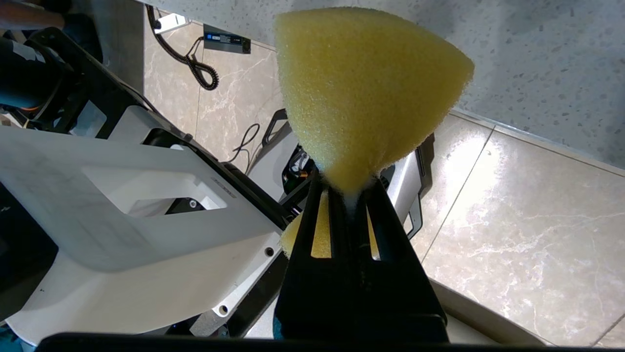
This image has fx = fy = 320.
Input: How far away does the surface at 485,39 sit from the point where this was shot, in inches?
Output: About 8.3in
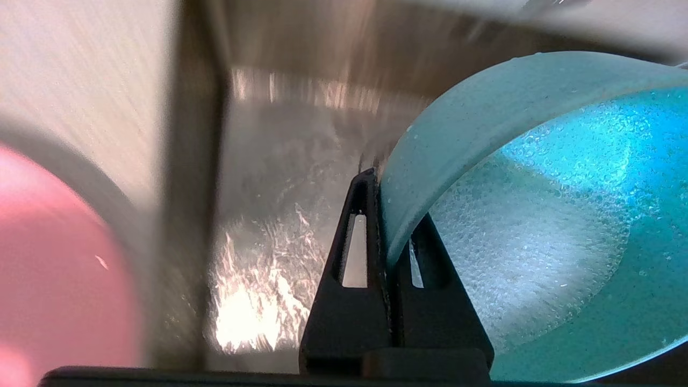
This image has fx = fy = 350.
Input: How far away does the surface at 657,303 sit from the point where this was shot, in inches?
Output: About 6.1in
